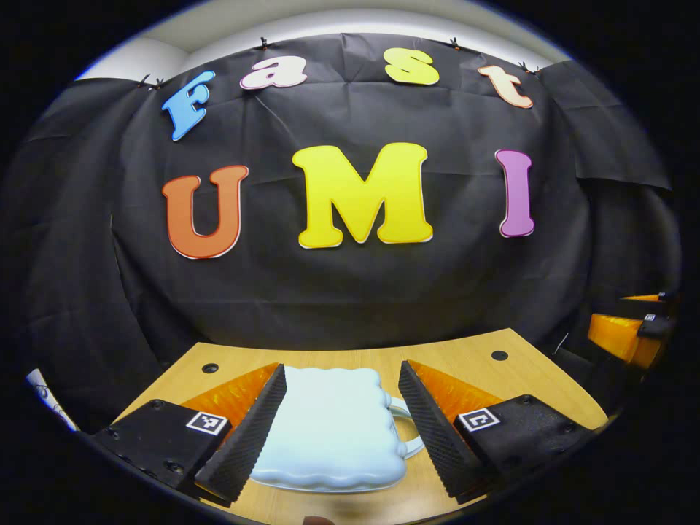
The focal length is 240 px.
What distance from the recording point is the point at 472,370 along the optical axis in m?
0.475

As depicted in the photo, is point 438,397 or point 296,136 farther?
point 296,136

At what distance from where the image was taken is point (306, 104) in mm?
521

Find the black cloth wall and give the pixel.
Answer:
[347,292]

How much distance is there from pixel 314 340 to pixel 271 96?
853mm

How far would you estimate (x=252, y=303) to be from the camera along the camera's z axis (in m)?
0.607

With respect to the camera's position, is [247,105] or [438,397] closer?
[438,397]

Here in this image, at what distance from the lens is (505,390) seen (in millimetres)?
370

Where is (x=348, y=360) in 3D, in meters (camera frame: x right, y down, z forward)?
(-0.002, 0.306, 0.591)

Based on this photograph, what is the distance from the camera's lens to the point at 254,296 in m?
0.604

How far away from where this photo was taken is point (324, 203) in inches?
22.03

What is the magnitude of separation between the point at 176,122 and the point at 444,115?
913 millimetres

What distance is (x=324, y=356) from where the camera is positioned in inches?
24.27

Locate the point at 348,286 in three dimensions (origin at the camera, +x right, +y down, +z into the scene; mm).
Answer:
(-3, 70, 588)

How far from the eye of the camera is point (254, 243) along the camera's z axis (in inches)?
23.06

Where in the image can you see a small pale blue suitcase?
(329,430)

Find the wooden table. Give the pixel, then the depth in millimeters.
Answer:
(464,364), 507 millimeters

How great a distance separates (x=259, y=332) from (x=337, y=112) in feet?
2.470

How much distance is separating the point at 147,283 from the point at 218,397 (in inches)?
32.01

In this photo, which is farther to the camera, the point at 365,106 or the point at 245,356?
the point at 245,356
